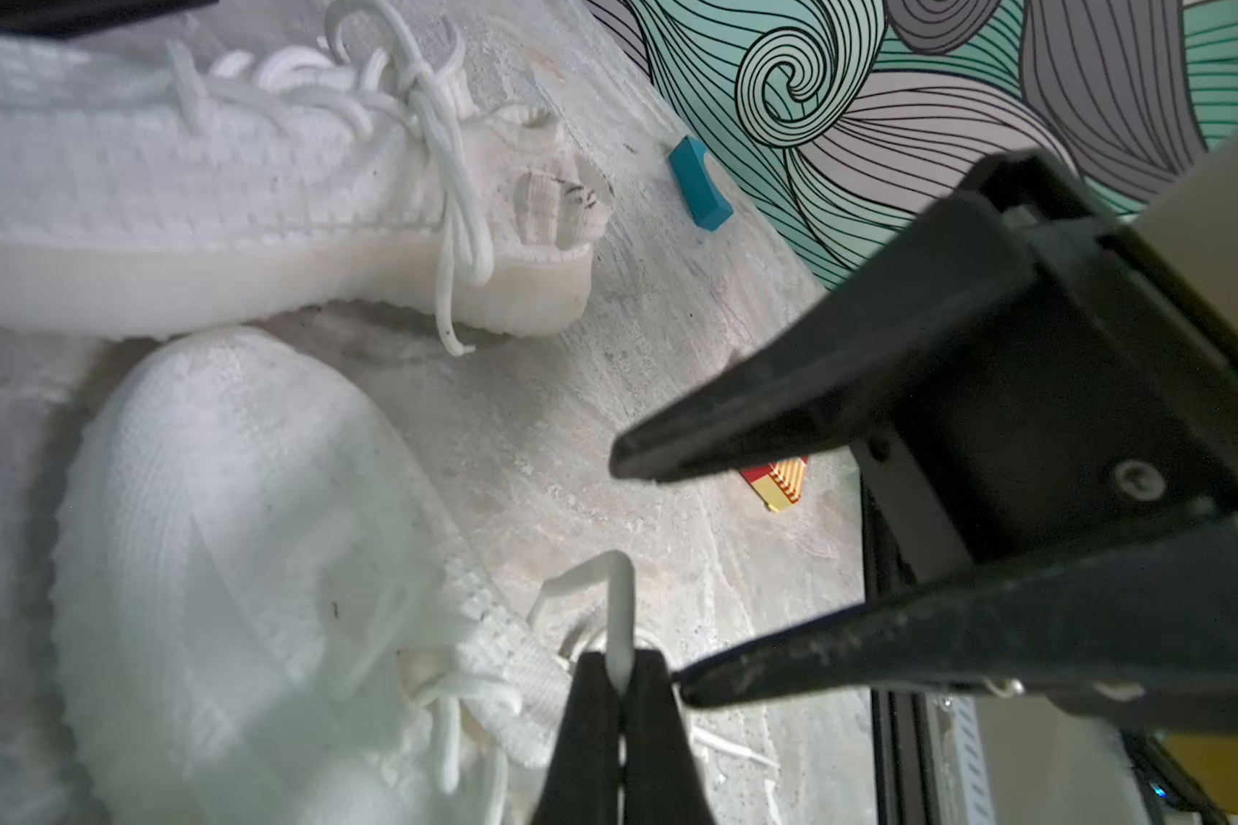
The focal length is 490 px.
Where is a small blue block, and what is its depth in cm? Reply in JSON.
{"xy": [708, 205], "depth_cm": 42.5}
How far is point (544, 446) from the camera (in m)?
0.228
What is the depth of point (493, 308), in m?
0.187
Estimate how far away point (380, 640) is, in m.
0.129
